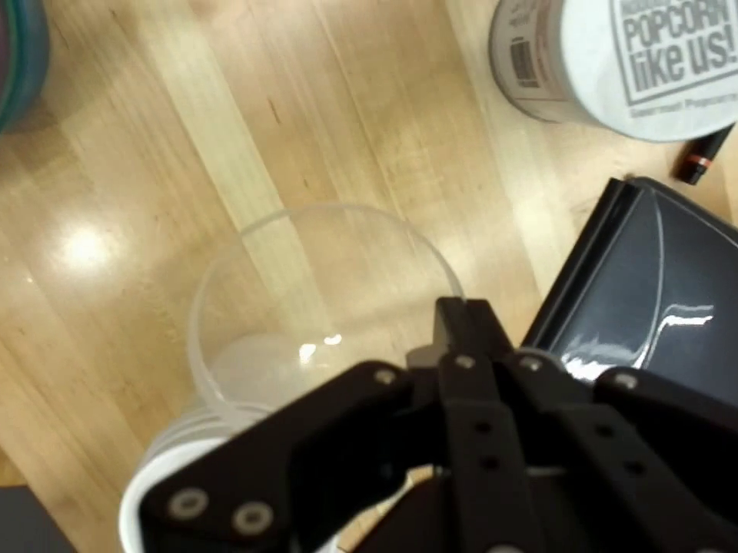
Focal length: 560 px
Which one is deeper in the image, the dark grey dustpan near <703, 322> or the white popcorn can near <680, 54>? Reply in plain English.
The dark grey dustpan, I'd say.
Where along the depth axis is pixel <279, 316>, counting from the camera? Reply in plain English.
That's 30 cm.
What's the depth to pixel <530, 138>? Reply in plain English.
Close to 28 cm.
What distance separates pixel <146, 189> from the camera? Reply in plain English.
It's about 28 cm away.
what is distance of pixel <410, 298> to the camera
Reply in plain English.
Close to 30 cm.
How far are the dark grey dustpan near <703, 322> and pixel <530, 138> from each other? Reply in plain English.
Around 14 cm.
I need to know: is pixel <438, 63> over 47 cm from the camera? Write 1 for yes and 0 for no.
0
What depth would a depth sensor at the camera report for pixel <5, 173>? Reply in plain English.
27 cm or so.
